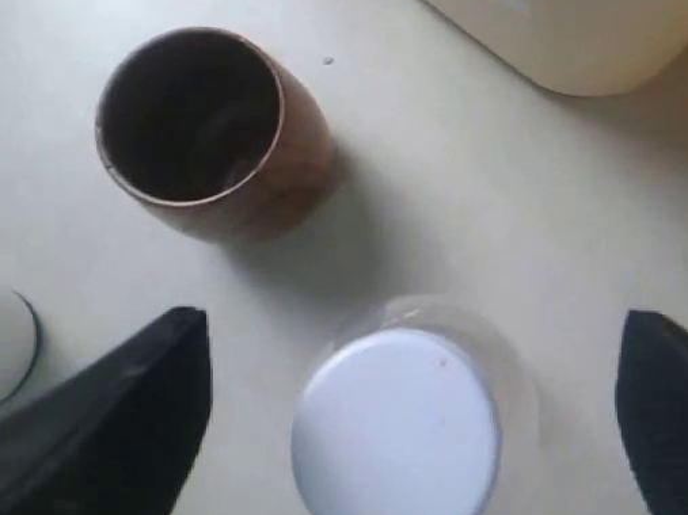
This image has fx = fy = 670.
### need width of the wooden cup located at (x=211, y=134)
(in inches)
About 3.4 inches.

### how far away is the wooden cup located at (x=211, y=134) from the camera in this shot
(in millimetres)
About 281 millimetres.

